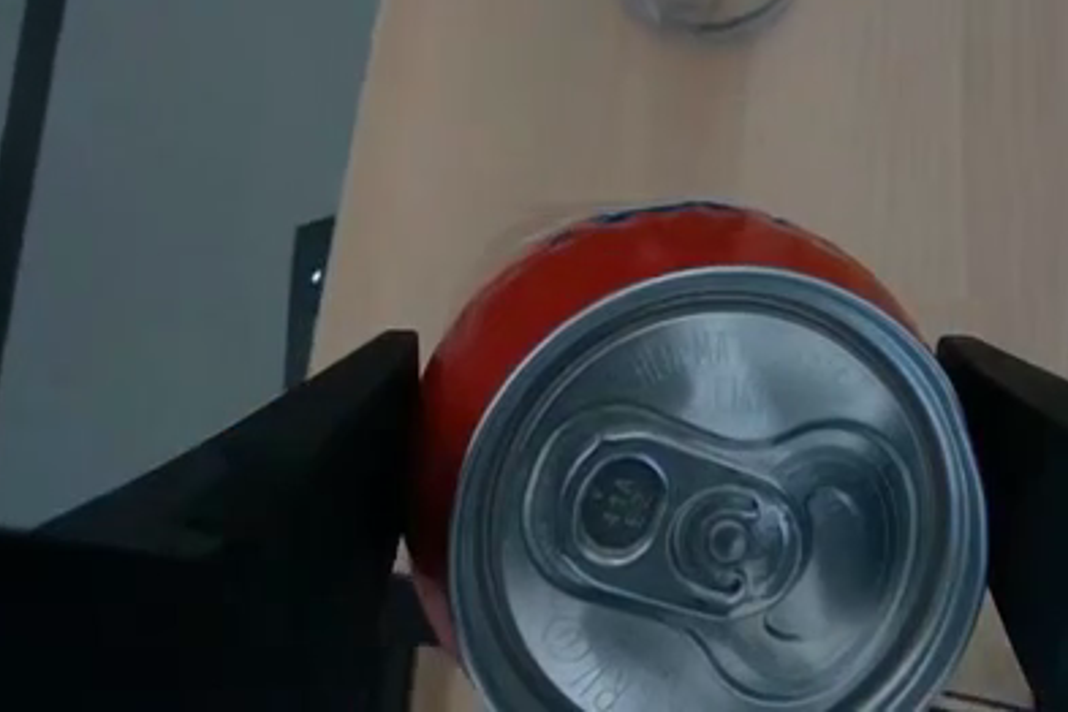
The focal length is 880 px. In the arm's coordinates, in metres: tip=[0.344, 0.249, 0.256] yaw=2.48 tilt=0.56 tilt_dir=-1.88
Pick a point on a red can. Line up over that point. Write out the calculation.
Red can: pixel (629, 248)
Going straight down, the gripper lands at: (701, 385)
Gap right in the image ≈ -0.005 m
Gap up in the image ≈ 0.015 m
Image right, in the arm's axes = (cos(yaw), sin(yaw)) = (cos(2.48), sin(2.48)) = (-0.789, 0.614)
Image up, in the arm's axes = (-sin(yaw), cos(yaw)) = (-0.614, -0.789)
Move = gap right * image right + gap up * image up = -0.005 * (-0.789, 0.614) + 0.015 * (-0.614, -0.789) = (-0.005, -0.015) m
Target = tip + move = (0.344, 0.249) + (-0.005, -0.015) = (0.339, 0.234) m
Length of the move = sqrt((-0.005)^2 + (-0.015)^2) = 0.016 m
Already lined up (within 0.02 m)? 0.016 < 0.02, so yes
